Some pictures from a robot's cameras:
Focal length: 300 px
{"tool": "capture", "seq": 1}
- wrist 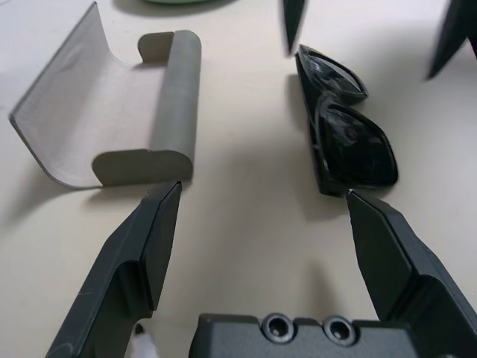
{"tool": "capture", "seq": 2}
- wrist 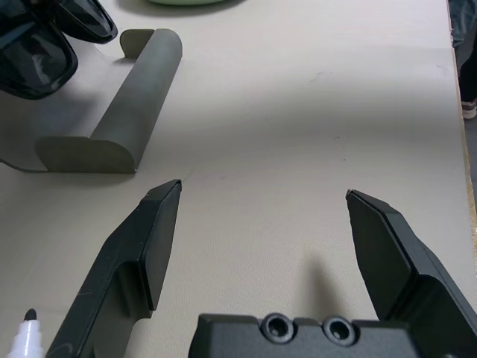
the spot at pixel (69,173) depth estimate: 18 cm
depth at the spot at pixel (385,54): 28 cm
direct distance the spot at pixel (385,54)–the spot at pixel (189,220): 25 cm
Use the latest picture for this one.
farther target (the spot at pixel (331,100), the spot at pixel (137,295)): the spot at pixel (331,100)
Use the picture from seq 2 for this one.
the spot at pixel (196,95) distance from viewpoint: 24 cm
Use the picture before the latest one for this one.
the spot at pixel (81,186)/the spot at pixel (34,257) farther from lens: the spot at pixel (81,186)
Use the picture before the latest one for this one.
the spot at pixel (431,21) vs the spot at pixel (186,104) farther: the spot at pixel (431,21)
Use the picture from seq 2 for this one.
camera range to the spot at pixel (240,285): 13 cm
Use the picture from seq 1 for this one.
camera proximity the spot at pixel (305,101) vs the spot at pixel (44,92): the spot at pixel (44,92)
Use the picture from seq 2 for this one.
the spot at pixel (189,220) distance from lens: 16 cm
